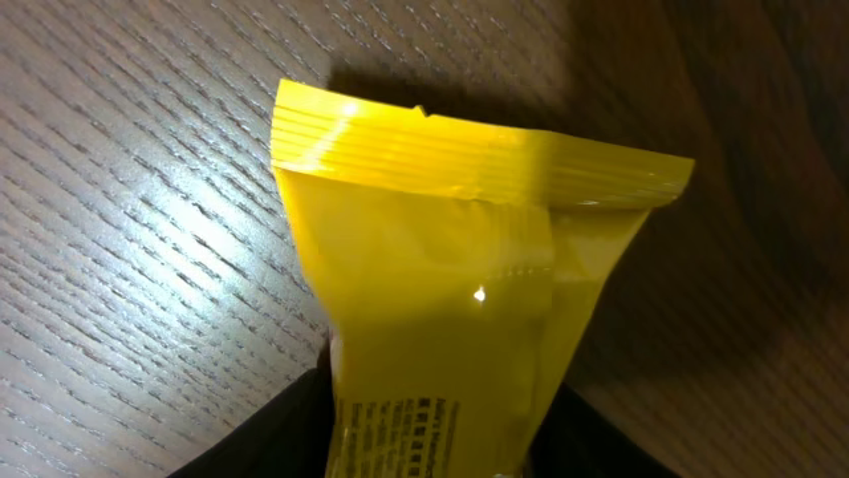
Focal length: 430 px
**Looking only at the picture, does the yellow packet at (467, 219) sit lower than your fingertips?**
No

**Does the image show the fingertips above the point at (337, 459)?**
Yes

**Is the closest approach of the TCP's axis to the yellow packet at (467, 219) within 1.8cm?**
No

